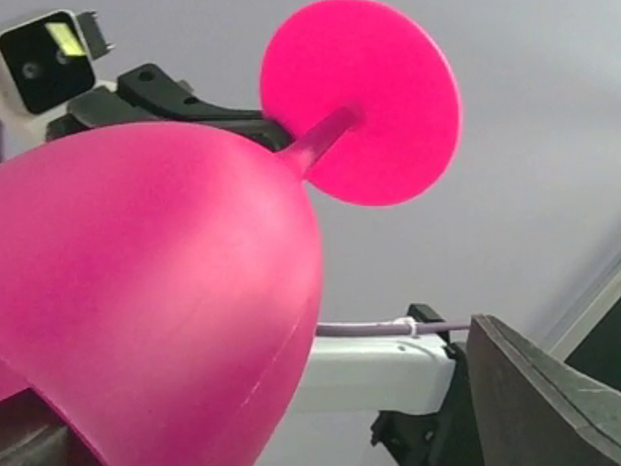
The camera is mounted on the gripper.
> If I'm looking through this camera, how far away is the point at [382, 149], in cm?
Its depth is about 23.3 cm.
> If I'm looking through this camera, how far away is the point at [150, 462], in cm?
Its depth is about 10.1 cm.
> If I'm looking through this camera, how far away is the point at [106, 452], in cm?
Its depth is about 9.4 cm.
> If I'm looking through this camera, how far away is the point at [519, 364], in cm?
Its depth is about 10.9 cm.
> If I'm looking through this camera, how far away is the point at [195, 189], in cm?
Its depth is about 13.4 cm.
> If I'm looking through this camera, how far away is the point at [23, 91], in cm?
Its depth is about 32.9 cm.
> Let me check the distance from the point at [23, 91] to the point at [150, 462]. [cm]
I get 27.3 cm.
